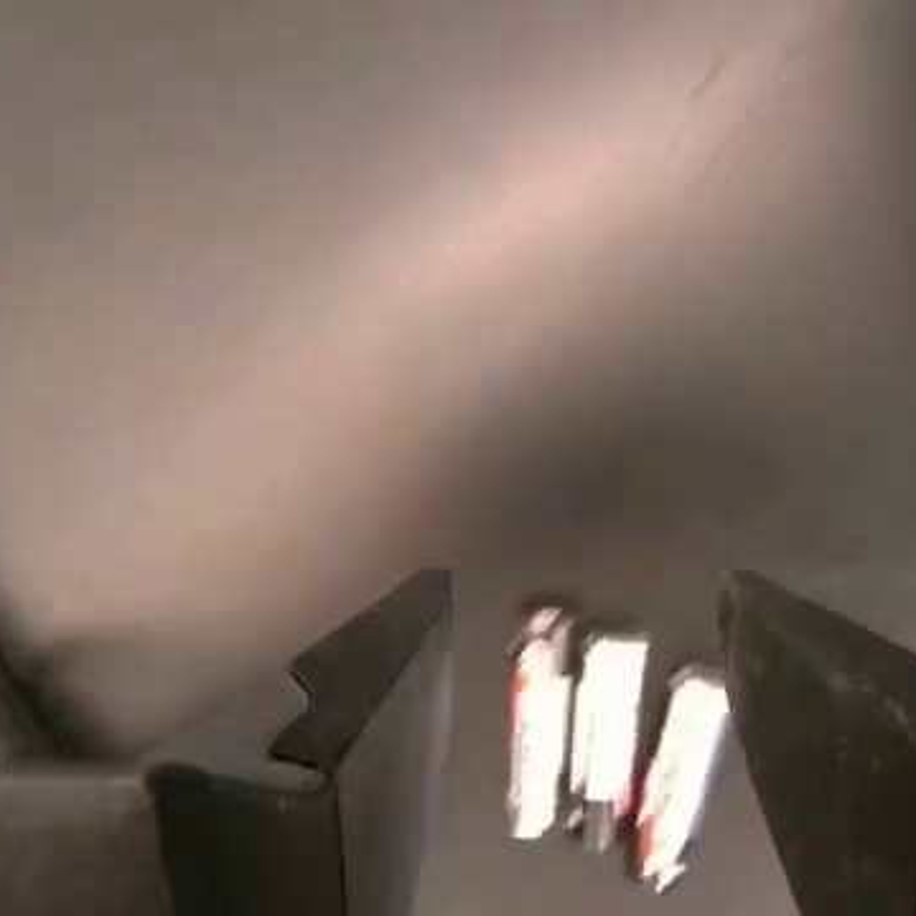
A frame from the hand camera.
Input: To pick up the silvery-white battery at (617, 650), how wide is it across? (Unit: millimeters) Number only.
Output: 15
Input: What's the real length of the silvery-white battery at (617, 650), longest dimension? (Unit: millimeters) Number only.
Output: 56
